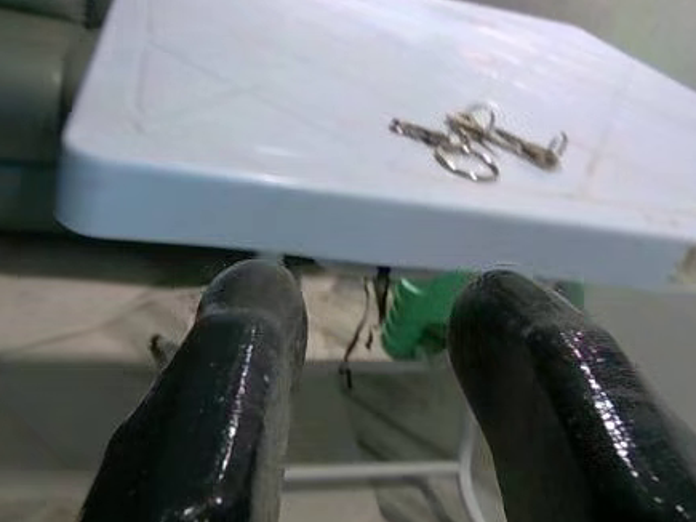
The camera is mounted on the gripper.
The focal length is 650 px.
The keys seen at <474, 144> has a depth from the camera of 43.6 centimetres.
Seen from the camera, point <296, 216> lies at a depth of 31.6 centimetres.
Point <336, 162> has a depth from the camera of 36.0 centimetres.
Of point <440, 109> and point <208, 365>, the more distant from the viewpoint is point <440, 109>.
